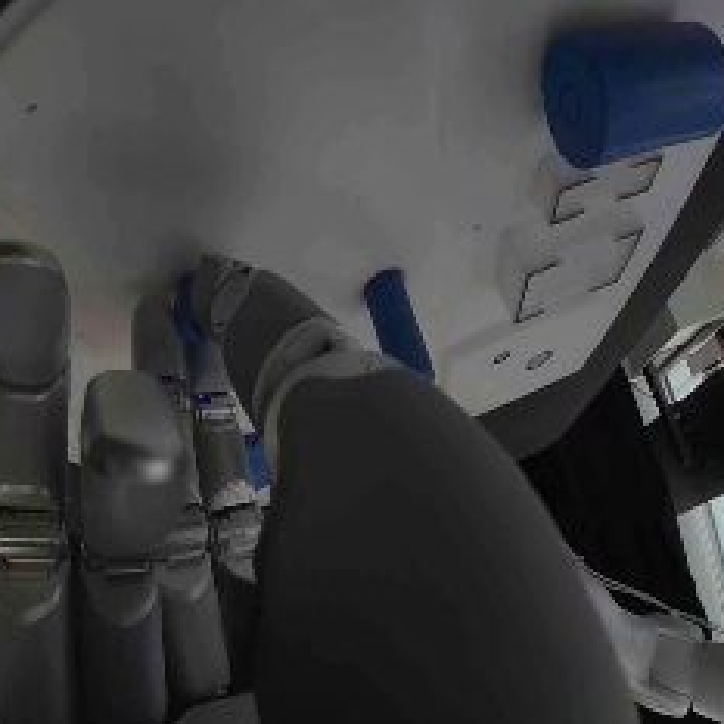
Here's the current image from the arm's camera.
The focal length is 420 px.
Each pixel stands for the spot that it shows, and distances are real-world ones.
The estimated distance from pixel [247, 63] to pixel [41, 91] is 0.043 m.
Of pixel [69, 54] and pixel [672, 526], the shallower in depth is pixel [69, 54].
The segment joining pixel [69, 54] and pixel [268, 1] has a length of 0.040 m.
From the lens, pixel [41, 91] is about 0.063 m away.
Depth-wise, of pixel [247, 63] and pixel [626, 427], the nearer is pixel [247, 63].
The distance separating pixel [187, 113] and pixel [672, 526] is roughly 1.732 m.
